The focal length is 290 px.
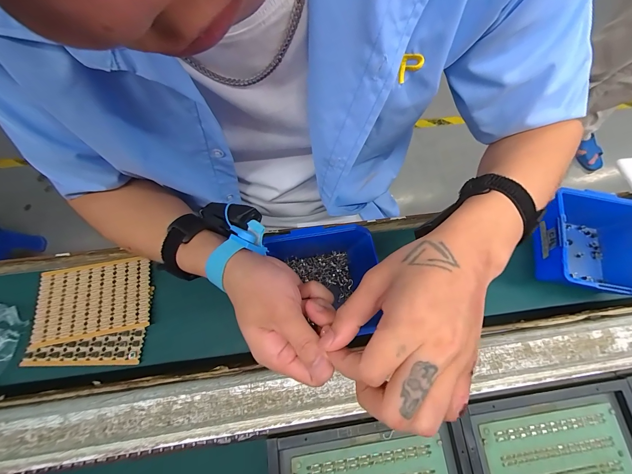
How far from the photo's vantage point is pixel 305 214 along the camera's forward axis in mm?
453

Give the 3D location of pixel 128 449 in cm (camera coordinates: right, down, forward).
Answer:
(-16.4, 18.6, 26.4)

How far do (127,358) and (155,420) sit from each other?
104mm

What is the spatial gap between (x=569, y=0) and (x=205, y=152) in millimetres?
321

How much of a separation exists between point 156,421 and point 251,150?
27.8 centimetres

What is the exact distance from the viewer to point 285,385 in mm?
279

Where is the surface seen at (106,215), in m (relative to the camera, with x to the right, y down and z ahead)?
(-0.224, -0.024, 0.320)

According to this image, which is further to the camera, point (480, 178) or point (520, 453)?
point (520, 453)

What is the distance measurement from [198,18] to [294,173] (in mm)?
298

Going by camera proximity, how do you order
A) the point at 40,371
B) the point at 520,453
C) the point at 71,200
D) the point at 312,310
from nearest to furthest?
the point at 312,310
the point at 520,453
the point at 71,200
the point at 40,371

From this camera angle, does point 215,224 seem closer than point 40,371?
Yes

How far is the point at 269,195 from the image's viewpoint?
0.406 m

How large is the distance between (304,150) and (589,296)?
425mm

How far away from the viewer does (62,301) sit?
1.173 ft

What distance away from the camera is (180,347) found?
0.366 m

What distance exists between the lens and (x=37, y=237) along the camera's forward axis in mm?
1113

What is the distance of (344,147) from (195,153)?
0.160 metres

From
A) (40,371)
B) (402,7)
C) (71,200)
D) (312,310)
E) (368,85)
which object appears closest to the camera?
(402,7)

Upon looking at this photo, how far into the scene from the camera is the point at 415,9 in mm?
174

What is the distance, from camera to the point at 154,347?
0.349 metres

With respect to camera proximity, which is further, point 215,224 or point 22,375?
point 22,375

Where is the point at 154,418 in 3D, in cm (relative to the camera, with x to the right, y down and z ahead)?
(-14.3, 16.2, 26.7)

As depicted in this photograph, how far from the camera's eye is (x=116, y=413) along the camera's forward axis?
0.269 meters
